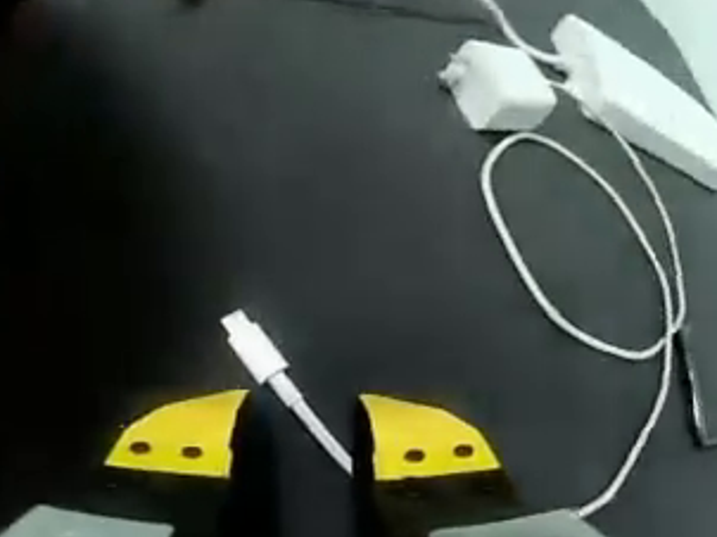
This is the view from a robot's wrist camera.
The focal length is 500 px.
<question>Please tell me the depth of the worktop @ [148, 139] as seen from the camera. I need it in cm. A rough figure will do.</question>
<answer>Roughly 16 cm.</answer>
<question>By how much does the camera's distance to the phone @ [713, 388] exceed its distance to the point at [134, 108], in cm? A rough figure will do.</question>
<answer>Roughly 9 cm.</answer>
<question>Now find how far the phone @ [713, 388] is from the worktop @ [148, 139]. I need it in cm. A rough figure will do.</question>
<answer>Roughly 34 cm.</answer>
<question>which one closer to camera, the point at [115, 376] or the point at [485, 431]?</question>
<answer>The point at [115, 376].</answer>
<question>For this image, is the point at [343, 179] less than 30 cm away from the camera?</question>
<answer>Yes.</answer>
